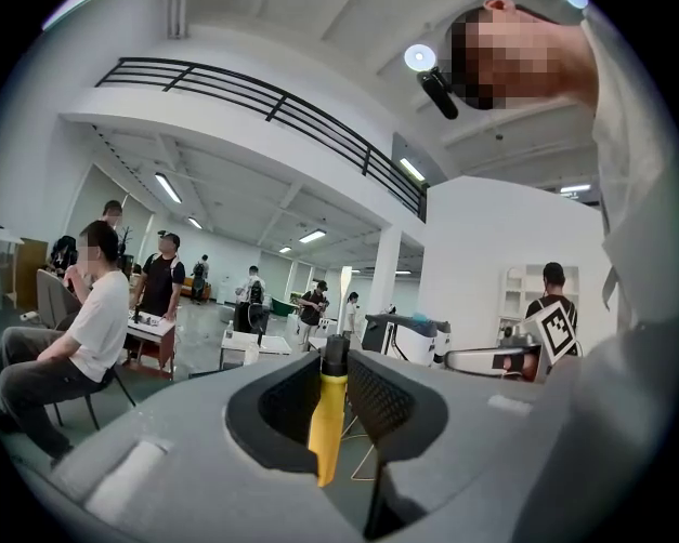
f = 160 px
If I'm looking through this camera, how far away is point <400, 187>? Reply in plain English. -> Point <400, 187> sits about 280 centimetres away.
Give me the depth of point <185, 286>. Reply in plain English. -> Looks like 422 centimetres.
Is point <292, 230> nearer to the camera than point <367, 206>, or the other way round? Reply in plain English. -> Point <367, 206> is the nearer one.
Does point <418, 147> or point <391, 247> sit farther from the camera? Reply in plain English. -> The more distant is point <418, 147>.
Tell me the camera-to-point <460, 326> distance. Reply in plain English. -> The depth is 202 centimetres.
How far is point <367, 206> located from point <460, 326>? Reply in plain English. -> Roughly 220 centimetres in a straight line.
